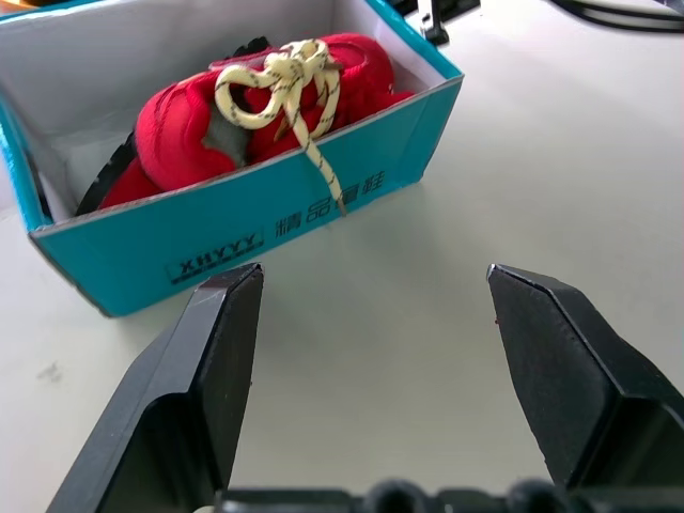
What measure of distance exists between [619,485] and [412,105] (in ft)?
0.608

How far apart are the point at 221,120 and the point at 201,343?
0.167m

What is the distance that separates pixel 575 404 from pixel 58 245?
17.6cm

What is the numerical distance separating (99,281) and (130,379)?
0.149 meters

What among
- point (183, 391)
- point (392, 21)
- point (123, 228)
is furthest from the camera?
point (392, 21)

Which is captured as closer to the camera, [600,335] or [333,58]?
[600,335]

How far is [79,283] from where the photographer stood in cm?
18.5

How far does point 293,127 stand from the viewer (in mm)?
192

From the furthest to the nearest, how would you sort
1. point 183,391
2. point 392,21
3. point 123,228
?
point 392,21 → point 123,228 → point 183,391

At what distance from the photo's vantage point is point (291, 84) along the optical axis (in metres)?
0.190

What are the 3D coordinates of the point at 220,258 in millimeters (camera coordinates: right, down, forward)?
(-64, 0, 228)

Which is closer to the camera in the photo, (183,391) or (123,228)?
(183,391)

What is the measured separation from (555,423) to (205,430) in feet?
0.195

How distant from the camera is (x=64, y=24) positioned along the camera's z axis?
0.732 feet

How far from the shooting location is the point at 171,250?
0.198 metres

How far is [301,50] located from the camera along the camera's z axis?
19.9 cm

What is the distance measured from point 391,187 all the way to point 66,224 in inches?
7.14

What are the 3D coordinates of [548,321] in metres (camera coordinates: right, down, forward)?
(0.038, 0.012, 0.077)

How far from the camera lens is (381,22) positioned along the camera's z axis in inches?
9.87

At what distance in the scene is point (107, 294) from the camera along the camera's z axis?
19.9 centimetres

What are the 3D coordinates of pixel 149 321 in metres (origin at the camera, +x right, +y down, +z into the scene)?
(-0.100, 0.033, 0.220)

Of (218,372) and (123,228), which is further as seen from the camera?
(123,228)

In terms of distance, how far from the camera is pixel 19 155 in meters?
0.196
